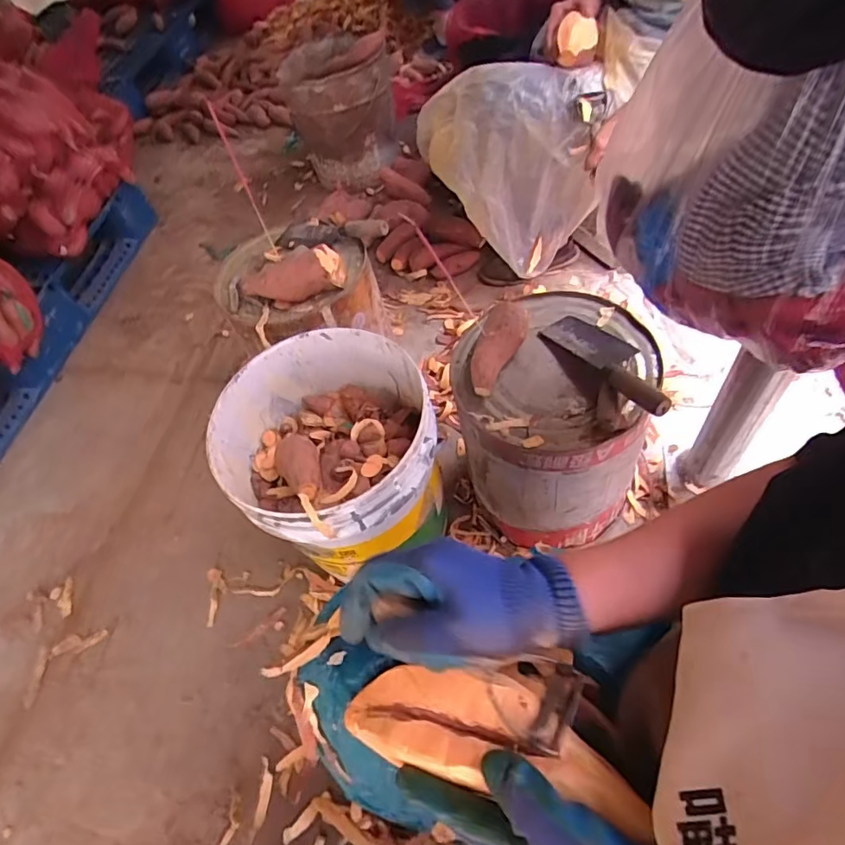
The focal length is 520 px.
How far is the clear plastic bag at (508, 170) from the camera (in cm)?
94.7
